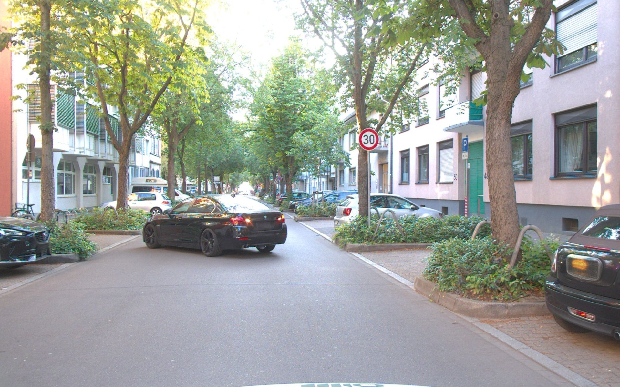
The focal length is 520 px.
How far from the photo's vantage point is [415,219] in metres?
16.2

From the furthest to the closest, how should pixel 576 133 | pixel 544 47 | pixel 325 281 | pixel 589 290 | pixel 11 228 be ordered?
pixel 576 133 → pixel 11 228 → pixel 325 281 → pixel 544 47 → pixel 589 290

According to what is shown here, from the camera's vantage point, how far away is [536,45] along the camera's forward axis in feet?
21.3

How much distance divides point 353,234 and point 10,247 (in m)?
8.40

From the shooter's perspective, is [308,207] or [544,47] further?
[308,207]

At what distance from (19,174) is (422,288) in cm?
2216

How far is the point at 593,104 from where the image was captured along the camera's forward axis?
570 inches

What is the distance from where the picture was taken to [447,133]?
24.6m

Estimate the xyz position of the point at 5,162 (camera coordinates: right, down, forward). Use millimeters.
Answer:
(-13762, -1193, 23156)

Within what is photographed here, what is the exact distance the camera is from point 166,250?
1411 cm

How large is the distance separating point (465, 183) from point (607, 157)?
381 inches

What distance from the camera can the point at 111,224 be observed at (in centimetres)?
1908

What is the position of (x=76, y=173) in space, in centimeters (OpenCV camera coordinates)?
(-1518, -99, 3315)

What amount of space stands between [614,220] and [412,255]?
7356 mm

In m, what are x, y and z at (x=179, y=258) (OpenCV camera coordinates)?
(-3.19, 1.52, 12.25)

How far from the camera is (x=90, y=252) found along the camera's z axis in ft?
40.5

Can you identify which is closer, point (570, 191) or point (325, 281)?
point (325, 281)

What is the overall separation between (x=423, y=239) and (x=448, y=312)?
7.61 metres

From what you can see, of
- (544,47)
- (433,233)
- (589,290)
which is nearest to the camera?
(589,290)

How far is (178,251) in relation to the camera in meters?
13.8

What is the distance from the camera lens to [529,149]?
58.6ft

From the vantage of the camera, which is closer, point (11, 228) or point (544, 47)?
point (544, 47)

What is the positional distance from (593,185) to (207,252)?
34.2 ft
